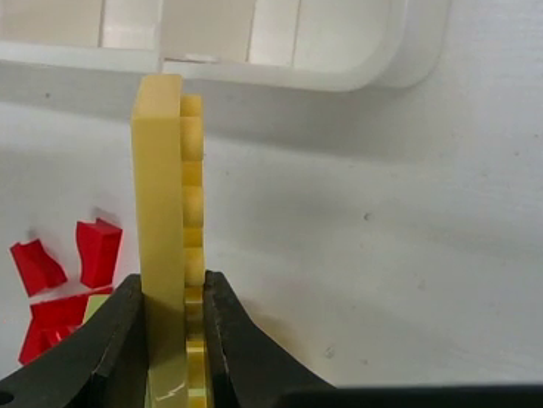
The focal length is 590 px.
3D distance between pixel x=244, y=120 and pixel x=447, y=351: 5.0 inches.
3D distance between pixel x=340, y=315 and pixel x=527, y=287: 2.8 inches.
3D distance between pixel x=486, y=194 and pixel x=517, y=235: 0.7 inches.
more remote of pixel x=163, y=150 and pixel x=486, y=194: Pixel x=486, y=194.
camera depth of pixel x=244, y=120: 10.3 inches.
camera-to-pixel x=527, y=287 distance: 8.5 inches.
pixel x=340, y=315 distance from lens: 9.8 inches.
depth of pixel x=517, y=235: 8.5 inches.
